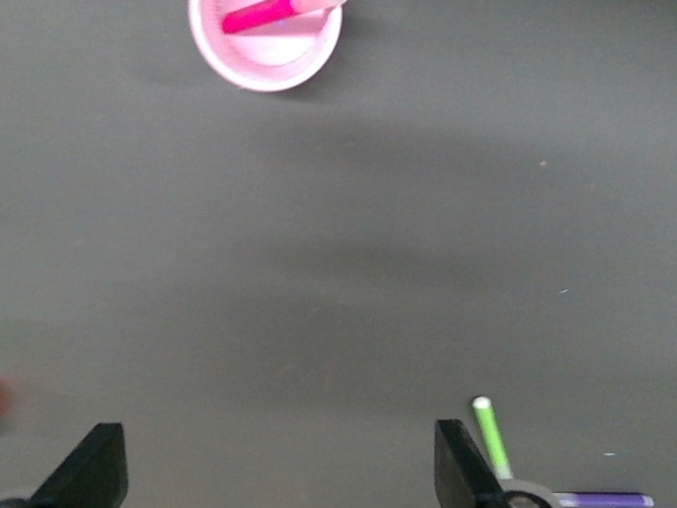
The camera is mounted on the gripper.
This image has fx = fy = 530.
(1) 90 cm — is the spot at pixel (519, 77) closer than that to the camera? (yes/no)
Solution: yes
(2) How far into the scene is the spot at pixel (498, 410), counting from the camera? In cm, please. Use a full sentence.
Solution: The camera sees the spot at pixel (498, 410) at a depth of 58.3 cm.
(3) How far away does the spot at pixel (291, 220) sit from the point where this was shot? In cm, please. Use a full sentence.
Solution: Relative to the camera, the spot at pixel (291, 220) sits at a depth of 47.2 cm.
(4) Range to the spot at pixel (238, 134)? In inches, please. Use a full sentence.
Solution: The camera is separated from the spot at pixel (238, 134) by 17.2 in.
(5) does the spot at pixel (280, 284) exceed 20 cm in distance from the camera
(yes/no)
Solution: yes
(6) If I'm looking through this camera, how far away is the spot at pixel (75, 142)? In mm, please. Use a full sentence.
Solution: The range from the camera to the spot at pixel (75, 142) is 426 mm.
